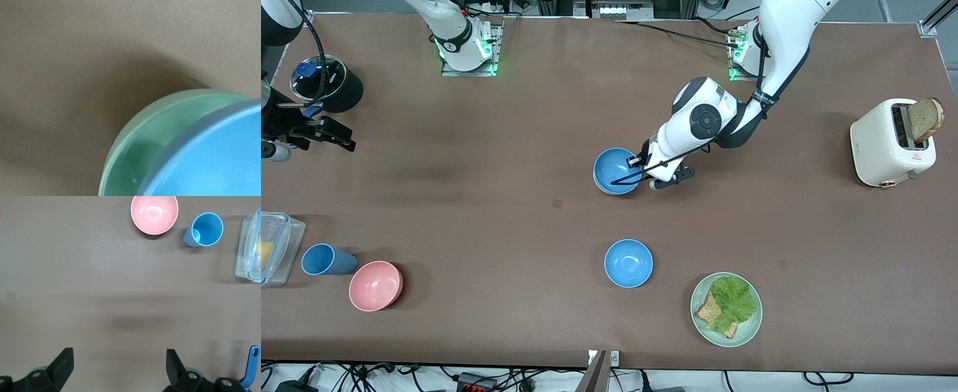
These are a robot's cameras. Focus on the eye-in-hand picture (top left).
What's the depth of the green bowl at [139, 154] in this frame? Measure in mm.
It's 216 millimetres away.
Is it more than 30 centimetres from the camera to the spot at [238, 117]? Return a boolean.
false
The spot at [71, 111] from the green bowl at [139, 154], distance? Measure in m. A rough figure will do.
Straight line: 0.06 metres.
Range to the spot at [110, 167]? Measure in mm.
Somewhere near 194 millimetres.
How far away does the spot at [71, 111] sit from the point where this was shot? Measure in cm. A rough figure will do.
Approximately 24 centimetres.
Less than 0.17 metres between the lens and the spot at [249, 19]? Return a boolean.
false
